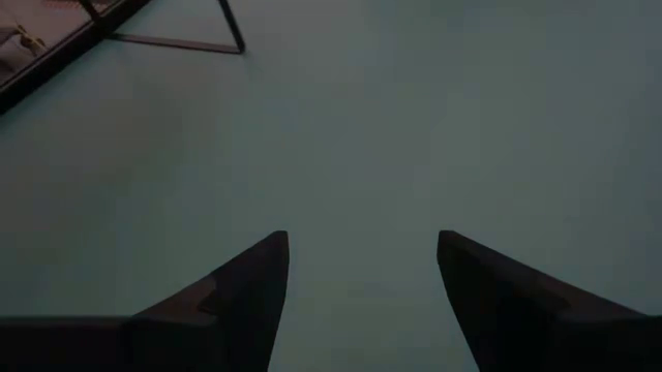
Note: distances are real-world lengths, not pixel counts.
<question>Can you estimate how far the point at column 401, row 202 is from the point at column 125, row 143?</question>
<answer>About 240 millimetres.</answer>
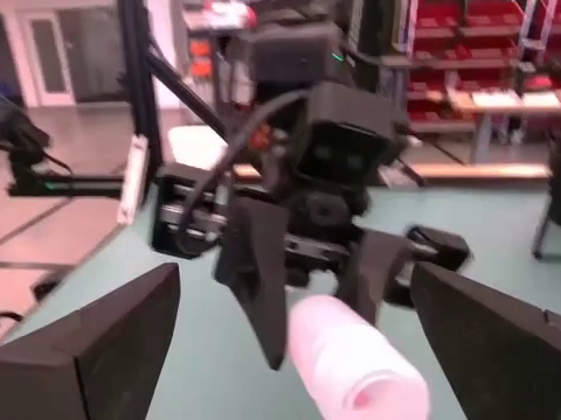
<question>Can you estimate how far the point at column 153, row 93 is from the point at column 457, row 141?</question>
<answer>About 3343 millimetres.</answer>
